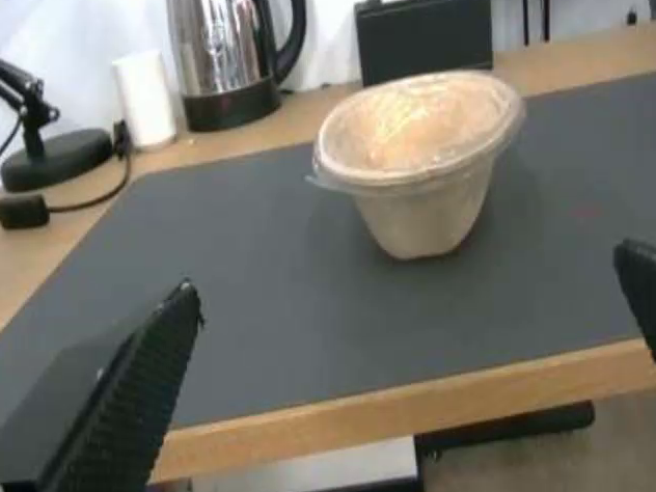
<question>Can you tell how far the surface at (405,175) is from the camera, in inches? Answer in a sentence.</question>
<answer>The range from the camera to the surface at (405,175) is 10.8 inches.</answer>
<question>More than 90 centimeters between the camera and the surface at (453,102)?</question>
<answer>no</answer>
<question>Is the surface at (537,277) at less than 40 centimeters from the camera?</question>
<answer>yes</answer>
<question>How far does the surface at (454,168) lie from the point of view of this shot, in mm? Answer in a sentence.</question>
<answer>The camera is separated from the surface at (454,168) by 275 millimeters.</answer>
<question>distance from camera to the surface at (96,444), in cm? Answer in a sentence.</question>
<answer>The surface at (96,444) lies at roughly 8.5 centimeters from the camera.</answer>
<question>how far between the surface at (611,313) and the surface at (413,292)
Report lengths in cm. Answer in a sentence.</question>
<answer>The vector from the surface at (611,313) to the surface at (413,292) has a length of 10.8 centimeters.</answer>
